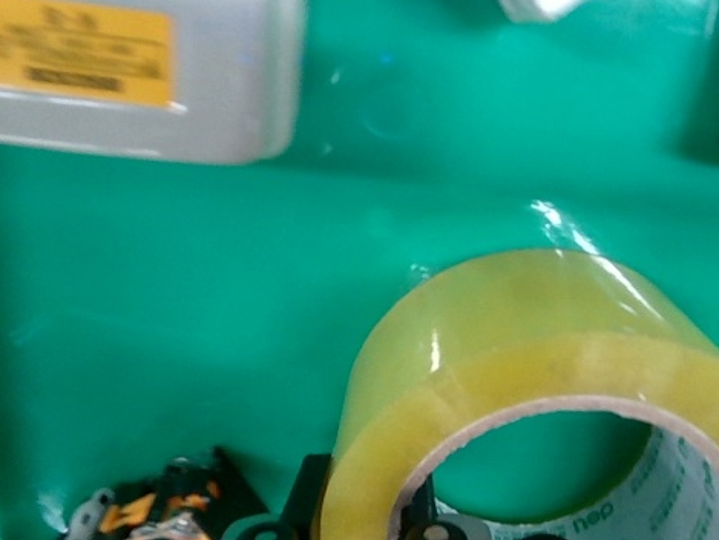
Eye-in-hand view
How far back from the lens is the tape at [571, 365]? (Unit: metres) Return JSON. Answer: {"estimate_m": 0.111}
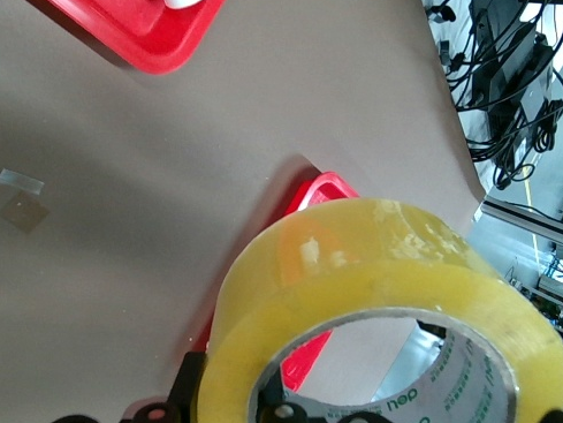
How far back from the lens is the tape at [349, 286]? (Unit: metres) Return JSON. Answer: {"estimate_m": 0.116}
